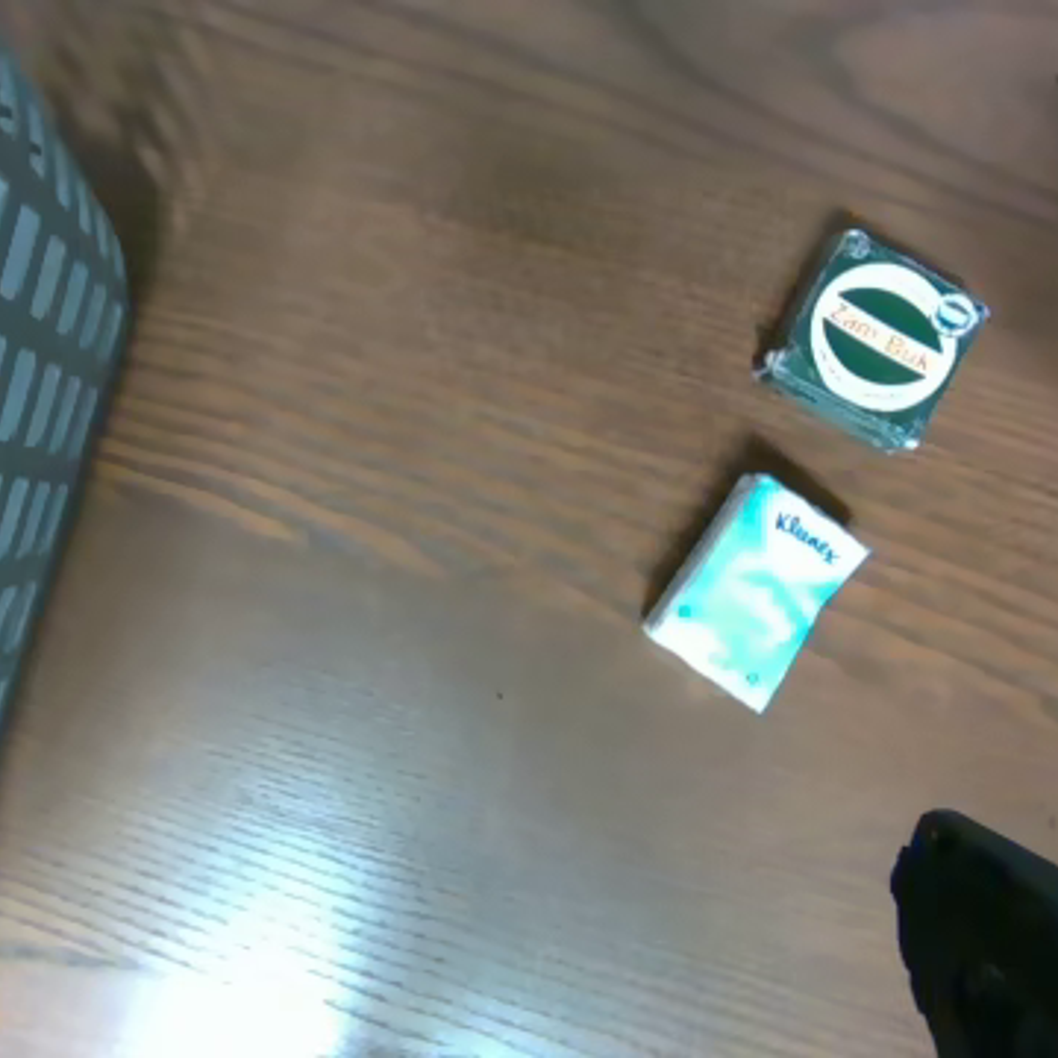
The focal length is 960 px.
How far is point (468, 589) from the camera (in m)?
0.381
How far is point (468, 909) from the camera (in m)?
0.376
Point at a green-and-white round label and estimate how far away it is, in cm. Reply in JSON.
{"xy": [886, 321], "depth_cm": 35.9}
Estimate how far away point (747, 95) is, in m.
0.388
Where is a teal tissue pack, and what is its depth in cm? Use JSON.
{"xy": [777, 556], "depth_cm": 34.8}
